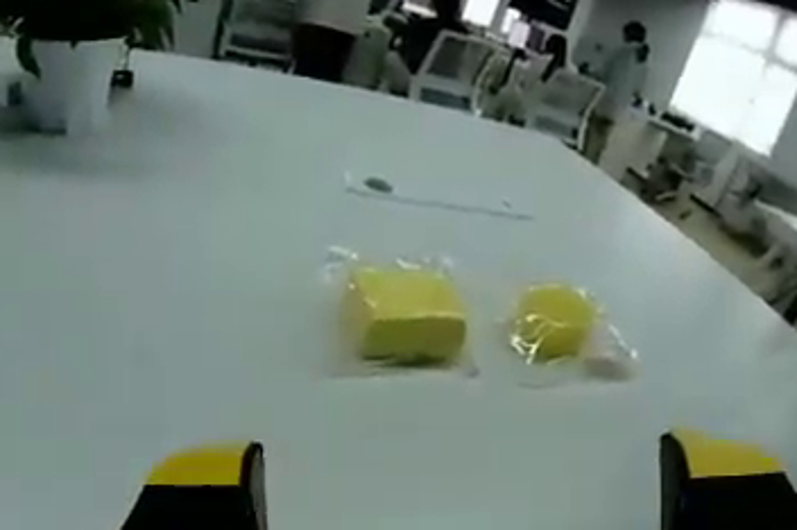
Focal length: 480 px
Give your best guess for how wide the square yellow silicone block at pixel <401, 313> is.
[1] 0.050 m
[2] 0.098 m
[2]
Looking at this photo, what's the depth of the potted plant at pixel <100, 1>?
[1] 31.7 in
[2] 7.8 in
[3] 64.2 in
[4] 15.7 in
[4]
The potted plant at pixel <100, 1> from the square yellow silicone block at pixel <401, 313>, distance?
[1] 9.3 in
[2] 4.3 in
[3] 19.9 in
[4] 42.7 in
[3]
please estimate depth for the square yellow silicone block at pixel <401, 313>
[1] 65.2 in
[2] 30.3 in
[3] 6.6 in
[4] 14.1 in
[4]
